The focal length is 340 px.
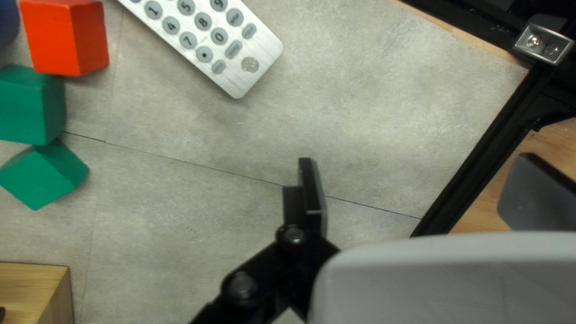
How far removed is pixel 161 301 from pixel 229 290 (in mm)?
304

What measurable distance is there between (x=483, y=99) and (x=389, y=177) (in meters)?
0.10

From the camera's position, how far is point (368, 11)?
0.749 ft

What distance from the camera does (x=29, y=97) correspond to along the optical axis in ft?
0.66

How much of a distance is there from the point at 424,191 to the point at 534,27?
0.15 m

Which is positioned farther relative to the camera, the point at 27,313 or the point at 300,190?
the point at 27,313

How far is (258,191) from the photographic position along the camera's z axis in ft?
0.97

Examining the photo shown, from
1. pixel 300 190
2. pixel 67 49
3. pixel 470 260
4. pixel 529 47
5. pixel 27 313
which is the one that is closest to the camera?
pixel 470 260

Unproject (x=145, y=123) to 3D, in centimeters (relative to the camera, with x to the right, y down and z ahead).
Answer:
(-10.5, -2.9, 25.2)

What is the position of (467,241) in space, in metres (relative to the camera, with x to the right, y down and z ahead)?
(0.043, 0.019, 0.081)

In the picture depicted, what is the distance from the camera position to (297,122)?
266 mm

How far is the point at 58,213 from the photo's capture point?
0.933 ft

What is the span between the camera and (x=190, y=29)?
8.01 inches

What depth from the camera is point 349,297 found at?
0.07 metres

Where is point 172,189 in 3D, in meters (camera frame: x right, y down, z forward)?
(-0.097, 0.023, 0.285)

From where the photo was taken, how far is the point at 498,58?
255 mm

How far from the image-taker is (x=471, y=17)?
236mm

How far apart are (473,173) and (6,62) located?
1.189ft

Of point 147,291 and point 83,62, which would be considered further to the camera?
point 147,291

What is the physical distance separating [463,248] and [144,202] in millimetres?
266

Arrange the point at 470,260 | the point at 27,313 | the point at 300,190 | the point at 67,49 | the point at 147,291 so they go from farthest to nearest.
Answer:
the point at 147,291 > the point at 27,313 > the point at 67,49 > the point at 300,190 > the point at 470,260

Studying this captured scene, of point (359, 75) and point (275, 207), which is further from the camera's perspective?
point (275, 207)

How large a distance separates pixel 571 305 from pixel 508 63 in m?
0.25
